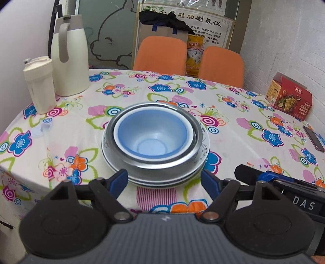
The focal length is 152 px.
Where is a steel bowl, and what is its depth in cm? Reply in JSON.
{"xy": [162, 164], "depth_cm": 18.1}
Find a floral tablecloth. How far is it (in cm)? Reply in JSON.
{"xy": [233, 142], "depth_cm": 33.4}
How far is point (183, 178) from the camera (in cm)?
19.0
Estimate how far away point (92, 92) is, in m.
0.43
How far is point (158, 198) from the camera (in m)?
0.21
